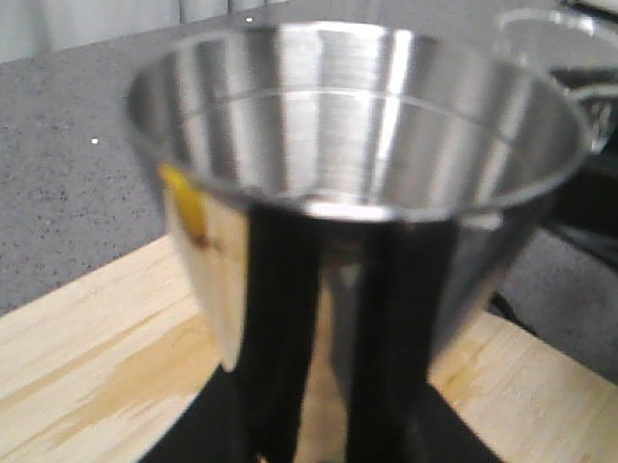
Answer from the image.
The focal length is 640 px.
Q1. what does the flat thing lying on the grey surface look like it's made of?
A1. It looks like light-colored wood with visible grain.

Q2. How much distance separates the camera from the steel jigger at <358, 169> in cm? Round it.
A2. About 10 cm

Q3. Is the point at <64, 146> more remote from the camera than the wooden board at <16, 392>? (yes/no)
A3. Yes

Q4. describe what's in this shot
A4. A shiny metal cup, like a jigger, is close to the camera above a pale wooden board on a speckled grey surface, with a blurry clear object and something dark at the right.

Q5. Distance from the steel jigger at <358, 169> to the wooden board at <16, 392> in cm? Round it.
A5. About 24 cm

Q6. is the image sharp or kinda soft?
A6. It's fairly soft and a bit blurry, especially up close.

